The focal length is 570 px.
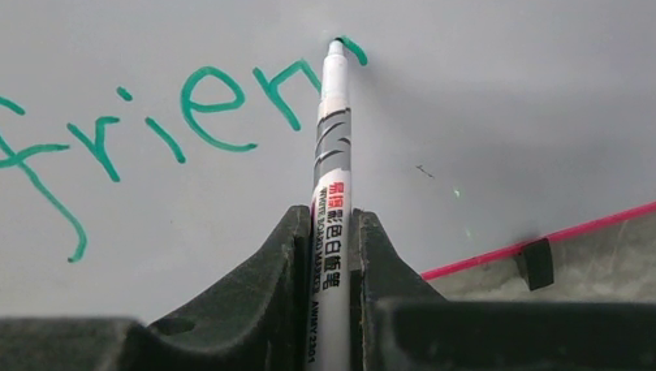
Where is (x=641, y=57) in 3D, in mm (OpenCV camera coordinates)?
(119, -48, 204)

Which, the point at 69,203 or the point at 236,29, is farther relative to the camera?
the point at 69,203

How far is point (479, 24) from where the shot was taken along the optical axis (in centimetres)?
18.8

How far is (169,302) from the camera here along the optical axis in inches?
10.35

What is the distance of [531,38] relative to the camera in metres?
0.194

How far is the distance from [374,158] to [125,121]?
9.2 centimetres

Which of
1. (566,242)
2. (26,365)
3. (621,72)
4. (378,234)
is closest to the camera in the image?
(26,365)

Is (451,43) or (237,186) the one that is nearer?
(451,43)

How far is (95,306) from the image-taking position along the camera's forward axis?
0.851 feet

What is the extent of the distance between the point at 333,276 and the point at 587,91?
146 mm

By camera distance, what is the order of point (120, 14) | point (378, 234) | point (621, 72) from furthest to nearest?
point (621, 72), point (120, 14), point (378, 234)

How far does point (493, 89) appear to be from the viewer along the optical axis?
20.6cm

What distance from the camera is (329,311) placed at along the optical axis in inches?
4.45

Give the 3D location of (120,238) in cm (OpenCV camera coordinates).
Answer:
(-8.4, 2.1, 23.4)

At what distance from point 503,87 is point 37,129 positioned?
0.166 meters

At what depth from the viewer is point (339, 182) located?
0.145 meters

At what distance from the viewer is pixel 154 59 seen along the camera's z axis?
0.603 feet

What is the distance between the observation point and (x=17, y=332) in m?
0.037

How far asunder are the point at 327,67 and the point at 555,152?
0.112m

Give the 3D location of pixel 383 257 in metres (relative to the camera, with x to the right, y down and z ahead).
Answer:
(0.011, 0.014, 0.110)

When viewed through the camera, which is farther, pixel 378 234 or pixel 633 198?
pixel 633 198

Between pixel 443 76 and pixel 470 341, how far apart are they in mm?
176

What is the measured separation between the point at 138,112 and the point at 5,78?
0.041 metres
